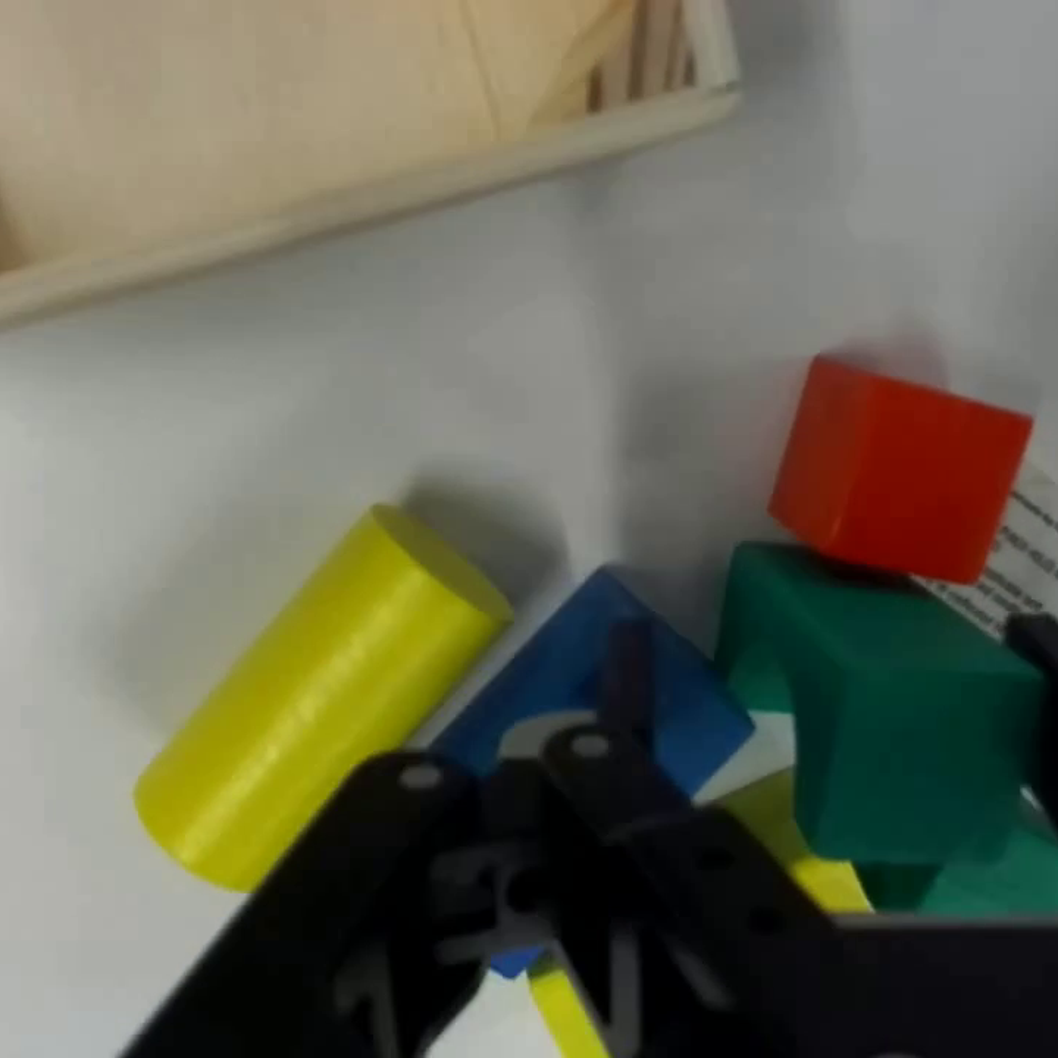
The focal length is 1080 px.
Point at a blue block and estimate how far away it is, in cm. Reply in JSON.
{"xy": [544, 685], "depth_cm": 17.2}
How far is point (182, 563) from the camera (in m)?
0.179
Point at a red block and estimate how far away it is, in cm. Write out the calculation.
Position in the image: (902, 457)
Edge pixels: (788, 443), (1004, 510)
Size in pixels = sqrt((1004 - 788)^2 + (510 - 443)^2) = 226 px
Actual size ≈ 3.8 cm
Depth = focal length * actual size / size in pixels = 1080 * 3.8 / 226 = 18.2 cm
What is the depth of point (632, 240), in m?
0.179
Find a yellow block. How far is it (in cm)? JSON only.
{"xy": [393, 619], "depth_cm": 15.9}
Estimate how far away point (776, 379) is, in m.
0.190
